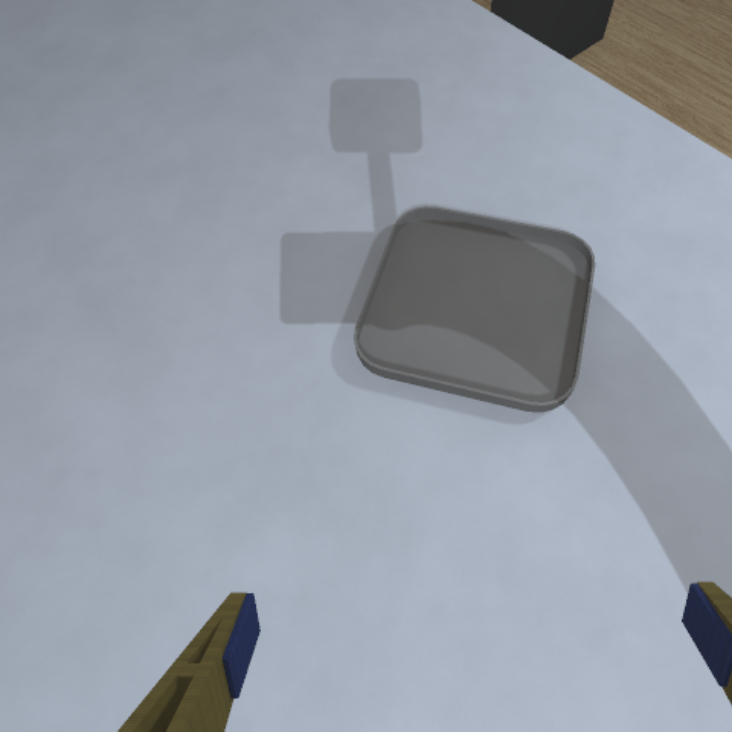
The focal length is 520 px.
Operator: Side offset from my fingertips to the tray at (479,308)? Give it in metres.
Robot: right: 0.041
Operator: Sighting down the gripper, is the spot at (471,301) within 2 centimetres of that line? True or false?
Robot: False.
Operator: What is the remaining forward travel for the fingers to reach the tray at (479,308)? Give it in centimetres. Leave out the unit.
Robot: 32.1
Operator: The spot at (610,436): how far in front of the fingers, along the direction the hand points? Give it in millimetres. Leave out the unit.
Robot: 241
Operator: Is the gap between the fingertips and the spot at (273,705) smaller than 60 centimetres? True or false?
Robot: True.
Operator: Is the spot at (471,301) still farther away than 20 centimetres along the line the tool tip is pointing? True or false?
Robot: True.
